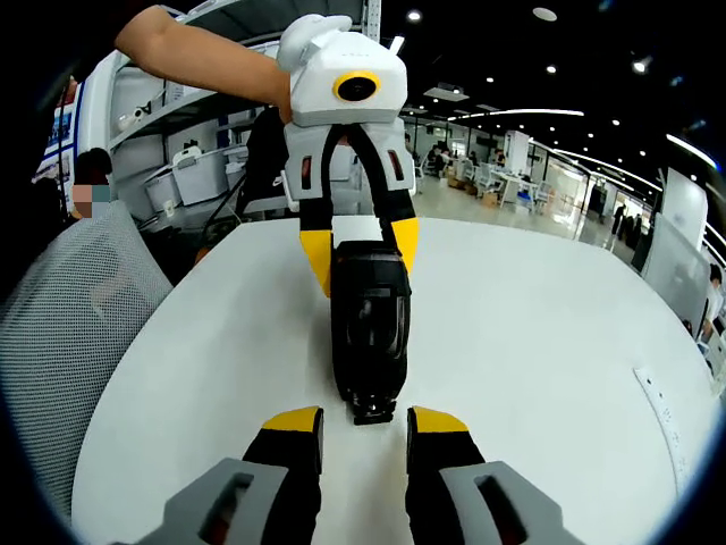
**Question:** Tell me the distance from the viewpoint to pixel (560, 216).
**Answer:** Its depth is about 3.439 meters.

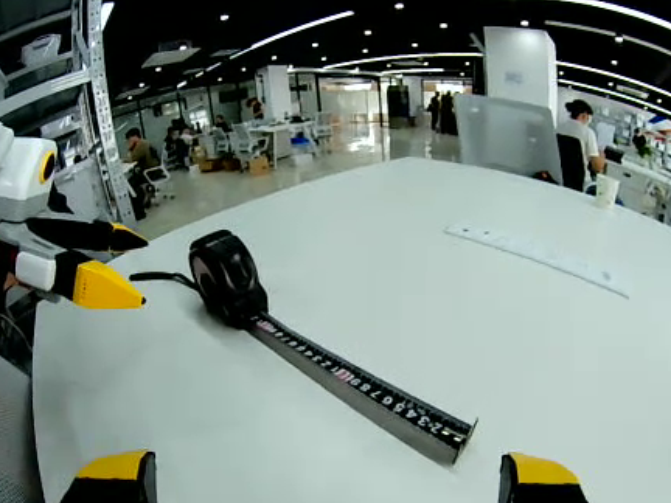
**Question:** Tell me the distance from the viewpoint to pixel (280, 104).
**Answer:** Its depth is about 5.552 meters.

